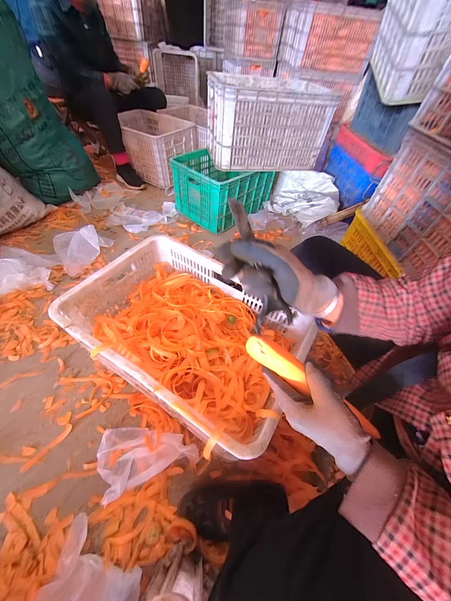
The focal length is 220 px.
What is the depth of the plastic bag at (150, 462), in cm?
51.8
